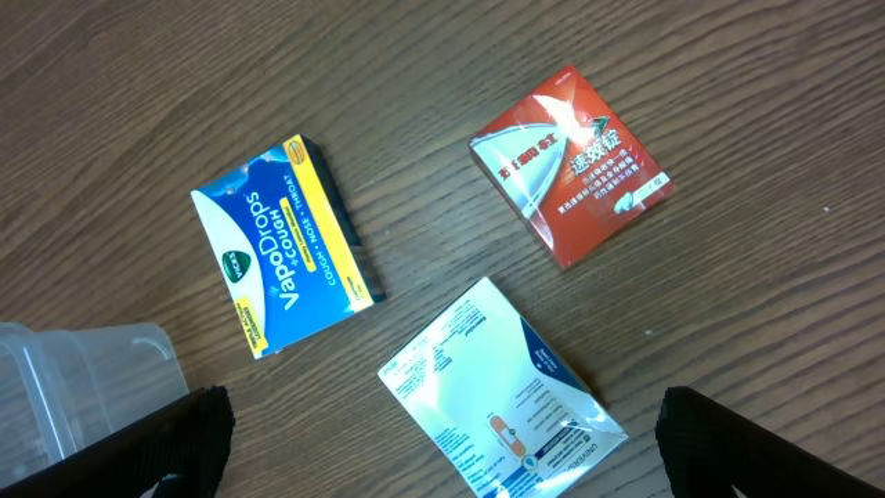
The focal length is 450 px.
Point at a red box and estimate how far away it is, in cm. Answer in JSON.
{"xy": [573, 170], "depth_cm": 23.7}
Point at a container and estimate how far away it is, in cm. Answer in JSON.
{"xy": [87, 379], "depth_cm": 23.1}
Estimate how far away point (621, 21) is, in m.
0.264
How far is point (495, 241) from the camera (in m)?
0.272
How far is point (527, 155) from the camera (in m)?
0.241
